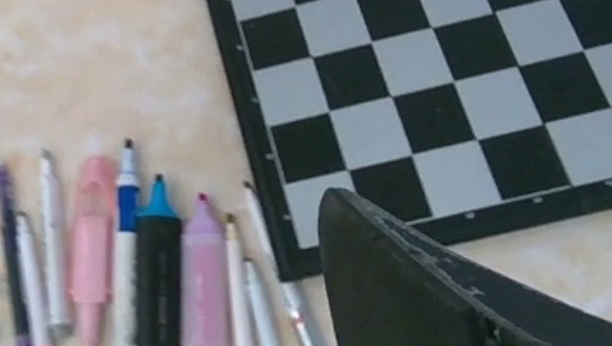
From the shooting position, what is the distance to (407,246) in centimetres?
11.6

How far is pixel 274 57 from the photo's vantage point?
1.467 feet

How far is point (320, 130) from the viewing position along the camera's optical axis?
0.434m

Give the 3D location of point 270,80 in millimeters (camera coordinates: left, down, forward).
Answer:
(22, -54, 442)

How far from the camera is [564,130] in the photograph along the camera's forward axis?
0.439 m

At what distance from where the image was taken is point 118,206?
1.395 feet

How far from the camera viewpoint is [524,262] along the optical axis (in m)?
0.437

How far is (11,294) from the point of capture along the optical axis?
0.411 meters

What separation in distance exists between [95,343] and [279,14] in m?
0.220

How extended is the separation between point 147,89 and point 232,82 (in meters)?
0.058

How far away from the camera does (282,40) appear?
0.450 meters

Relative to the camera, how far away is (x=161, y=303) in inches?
15.97

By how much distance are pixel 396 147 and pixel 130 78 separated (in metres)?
0.167

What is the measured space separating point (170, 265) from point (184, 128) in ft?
0.286

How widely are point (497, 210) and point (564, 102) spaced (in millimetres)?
73

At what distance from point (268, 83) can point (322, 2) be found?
0.062 metres

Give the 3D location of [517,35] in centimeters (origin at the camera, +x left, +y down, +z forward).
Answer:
(-11.7, -7.9, 45.6)

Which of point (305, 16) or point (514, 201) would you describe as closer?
point (514, 201)

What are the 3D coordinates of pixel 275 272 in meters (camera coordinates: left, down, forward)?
(0.018, 0.053, 0.414)
